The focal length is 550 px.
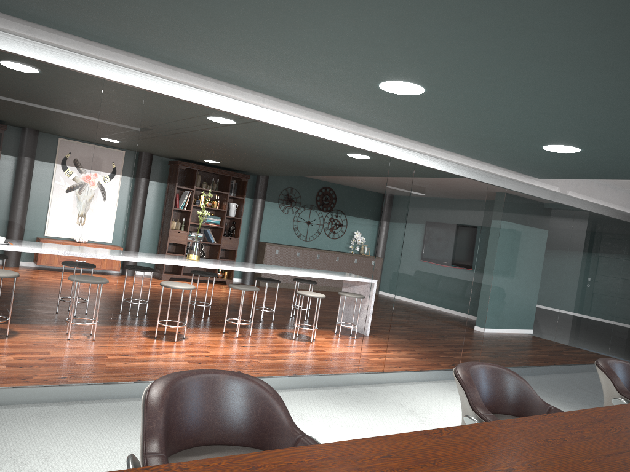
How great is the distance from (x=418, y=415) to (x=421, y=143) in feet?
7.00

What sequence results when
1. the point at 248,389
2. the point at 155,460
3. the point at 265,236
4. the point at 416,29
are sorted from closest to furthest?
the point at 155,460 → the point at 248,389 → the point at 416,29 → the point at 265,236

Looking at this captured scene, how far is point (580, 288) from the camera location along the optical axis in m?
6.29

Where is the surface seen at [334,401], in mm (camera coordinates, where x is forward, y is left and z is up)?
(3934, -144, -1191)

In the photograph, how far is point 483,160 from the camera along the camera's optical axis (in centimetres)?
482

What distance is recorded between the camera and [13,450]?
249 cm

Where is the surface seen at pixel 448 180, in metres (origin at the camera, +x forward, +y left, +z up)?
(4.85, -1.19, 0.49)

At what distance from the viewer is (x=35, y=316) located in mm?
3039

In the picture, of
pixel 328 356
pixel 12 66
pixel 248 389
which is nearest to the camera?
pixel 248 389

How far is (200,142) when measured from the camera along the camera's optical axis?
6.60 metres

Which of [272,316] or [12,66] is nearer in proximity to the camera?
[12,66]

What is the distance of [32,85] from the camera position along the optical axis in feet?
9.59

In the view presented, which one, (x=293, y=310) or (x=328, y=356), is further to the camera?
(x=293, y=310)

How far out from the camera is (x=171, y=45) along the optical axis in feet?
9.23

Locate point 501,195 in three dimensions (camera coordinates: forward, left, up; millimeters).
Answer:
(5294, -1812, 397)

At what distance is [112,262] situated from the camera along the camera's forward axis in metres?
3.26

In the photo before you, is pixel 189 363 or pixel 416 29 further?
pixel 189 363

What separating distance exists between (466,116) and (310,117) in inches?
42.7

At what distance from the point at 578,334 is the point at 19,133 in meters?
6.02

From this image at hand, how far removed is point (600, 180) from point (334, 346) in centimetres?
341

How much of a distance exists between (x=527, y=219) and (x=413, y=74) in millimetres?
3393

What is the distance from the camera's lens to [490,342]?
5.42 metres

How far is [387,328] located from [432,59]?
2685 mm
